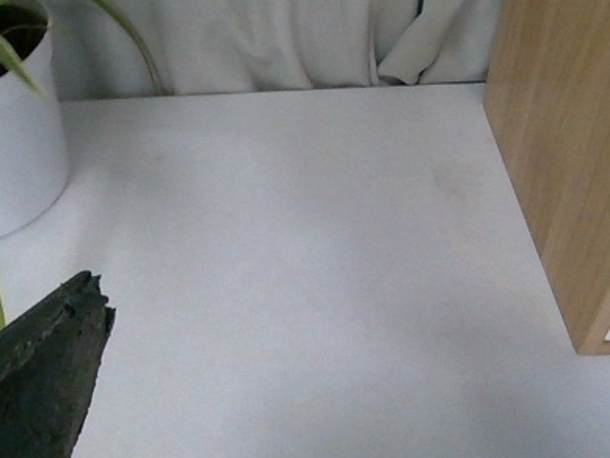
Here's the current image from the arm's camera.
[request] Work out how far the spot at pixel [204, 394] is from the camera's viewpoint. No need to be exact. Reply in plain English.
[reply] That's 0.38 metres.
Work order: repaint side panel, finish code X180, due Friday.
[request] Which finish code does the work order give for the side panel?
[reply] Finish code X180
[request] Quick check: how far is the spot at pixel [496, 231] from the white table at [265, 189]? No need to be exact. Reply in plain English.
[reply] It's about 0.18 metres.
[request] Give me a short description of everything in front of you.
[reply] I'm looking down at a mostly empty white surface, with pale fabric hanging in folds behind it. A white pot with a green plant is at the left, and part of a light wood-coloured object stands at the right. A dark, rough-edged piece, probably part of my gripper, pokes in at the lower left.
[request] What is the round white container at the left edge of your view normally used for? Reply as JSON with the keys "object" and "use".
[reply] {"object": "plant pot", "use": "holding a growing plant"}
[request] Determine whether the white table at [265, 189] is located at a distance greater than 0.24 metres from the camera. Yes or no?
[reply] yes
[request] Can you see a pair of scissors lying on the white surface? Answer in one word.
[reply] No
